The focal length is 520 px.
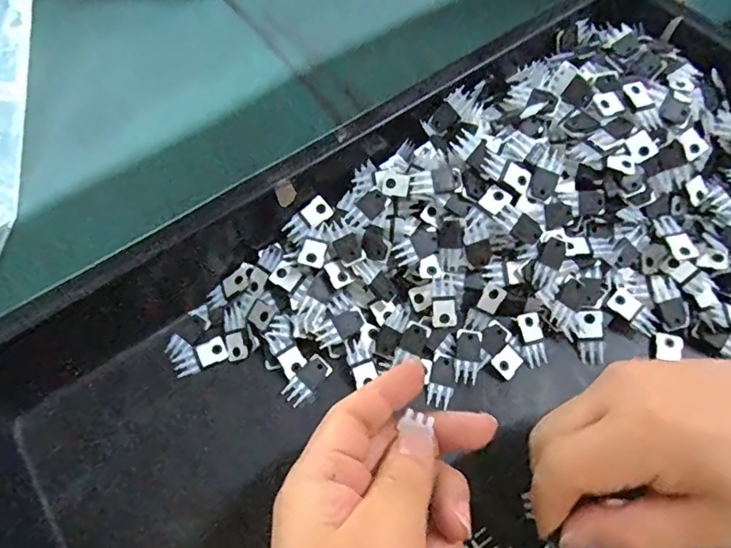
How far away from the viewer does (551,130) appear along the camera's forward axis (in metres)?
0.341

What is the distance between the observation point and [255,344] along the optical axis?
0.329 m

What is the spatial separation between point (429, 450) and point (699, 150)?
0.266m

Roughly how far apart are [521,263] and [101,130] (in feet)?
1.166

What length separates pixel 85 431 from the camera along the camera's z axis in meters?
0.315

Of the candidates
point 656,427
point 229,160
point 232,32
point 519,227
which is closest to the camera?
point 656,427

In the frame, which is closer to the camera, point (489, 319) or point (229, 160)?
point (489, 319)

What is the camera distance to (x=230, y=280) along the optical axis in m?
0.344

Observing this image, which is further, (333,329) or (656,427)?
(333,329)

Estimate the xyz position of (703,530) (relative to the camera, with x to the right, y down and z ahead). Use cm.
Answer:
(12.9, 9.8, 19.8)

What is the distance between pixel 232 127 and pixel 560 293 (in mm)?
296

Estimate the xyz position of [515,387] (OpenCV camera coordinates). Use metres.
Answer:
(0.094, 0.071, 0.325)

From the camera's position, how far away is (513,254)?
1.095ft

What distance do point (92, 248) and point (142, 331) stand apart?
9.7 centimetres

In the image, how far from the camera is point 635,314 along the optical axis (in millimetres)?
334

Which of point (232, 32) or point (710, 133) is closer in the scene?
point (710, 133)

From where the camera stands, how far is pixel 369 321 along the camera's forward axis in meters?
0.333

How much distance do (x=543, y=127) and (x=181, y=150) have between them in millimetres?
285

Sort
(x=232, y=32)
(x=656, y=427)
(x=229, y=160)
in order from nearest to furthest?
(x=656, y=427) < (x=229, y=160) < (x=232, y=32)

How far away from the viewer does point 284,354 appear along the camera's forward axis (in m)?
0.331

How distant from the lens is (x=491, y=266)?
335mm

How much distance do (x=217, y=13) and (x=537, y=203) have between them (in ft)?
1.235

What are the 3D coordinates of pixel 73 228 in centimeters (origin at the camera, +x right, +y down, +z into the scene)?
(-22.6, -3.5, 40.1)
